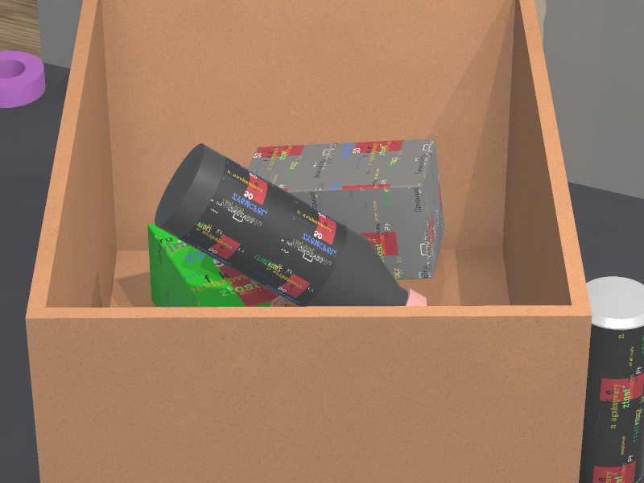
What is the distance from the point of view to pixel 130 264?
1616mm

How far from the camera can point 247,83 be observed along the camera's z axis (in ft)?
5.100

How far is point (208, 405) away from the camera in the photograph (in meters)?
1.218

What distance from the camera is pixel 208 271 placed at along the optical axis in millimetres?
1494

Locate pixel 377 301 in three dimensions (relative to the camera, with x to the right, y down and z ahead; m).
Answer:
(0.035, 0.037, 1.392)

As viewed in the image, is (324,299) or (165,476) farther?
(324,299)

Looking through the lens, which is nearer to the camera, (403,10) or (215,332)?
(215,332)

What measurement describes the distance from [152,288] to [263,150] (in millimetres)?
144

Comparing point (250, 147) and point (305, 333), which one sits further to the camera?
point (250, 147)

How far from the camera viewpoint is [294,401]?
121.7 centimetres

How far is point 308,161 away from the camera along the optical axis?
4.821 feet

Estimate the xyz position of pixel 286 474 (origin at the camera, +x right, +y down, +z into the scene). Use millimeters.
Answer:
(-19, 130, 1245)

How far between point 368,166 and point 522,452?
0.925ft

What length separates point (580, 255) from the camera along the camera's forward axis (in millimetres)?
1235

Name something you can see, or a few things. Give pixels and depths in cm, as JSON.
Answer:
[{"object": "bottle", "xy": [274, 237], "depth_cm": 136.0}]

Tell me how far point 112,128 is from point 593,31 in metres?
0.530

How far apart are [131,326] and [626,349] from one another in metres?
0.322

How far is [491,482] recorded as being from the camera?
4.098 feet
